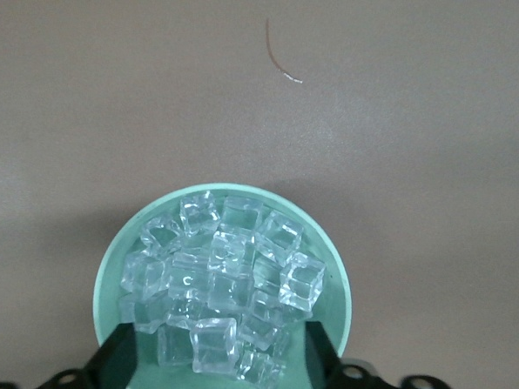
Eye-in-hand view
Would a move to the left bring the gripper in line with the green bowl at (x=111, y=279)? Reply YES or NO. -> YES
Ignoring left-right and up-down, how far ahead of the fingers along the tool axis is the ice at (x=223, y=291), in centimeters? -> 2.9 centimeters
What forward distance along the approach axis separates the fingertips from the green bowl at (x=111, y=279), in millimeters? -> 19 millimeters
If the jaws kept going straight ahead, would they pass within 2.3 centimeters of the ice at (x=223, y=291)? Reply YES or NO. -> YES
